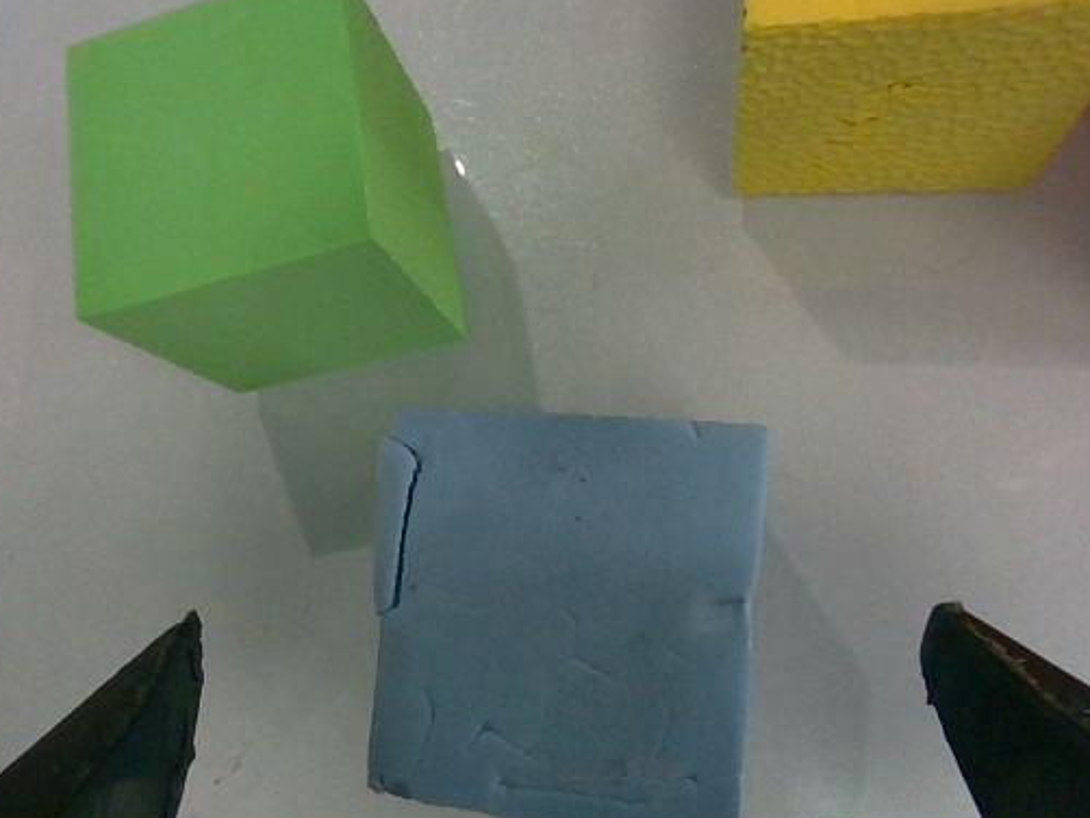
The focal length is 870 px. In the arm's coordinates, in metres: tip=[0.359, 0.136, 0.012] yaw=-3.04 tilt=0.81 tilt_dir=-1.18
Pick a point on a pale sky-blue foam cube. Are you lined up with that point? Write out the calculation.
Pale sky-blue foam cube: pixel (567, 628)
Going straight down, the gripper lands at: (560, 638)
Error right in the image ~ 0.001 m
Error up in the image ~ 0.001 m
Image right, in the arm's axes = (cos(yaw), sin(yaw)) = (cos(-3.04), sin(-3.04)) = (-0.995, -0.101)
Image up, in the arm's axes = (-sin(yaw), cos(yaw)) = (0.101, -0.995)
Move = error right * image right + error up * image up = 0.001 * (-0.995, -0.101) + 0.001 * (0.101, -0.995) = (-0.001, -0.001) m
New position = tip + move = (0.359, 0.136) + (-0.001, -0.001) = (0.358, 0.135) m
Distance to move = sqrt((-0.001)**2 + (-0.001)**2) = 0.001 m
Lined up (within 0.02 m)? 0.001 < 0.02, so yes
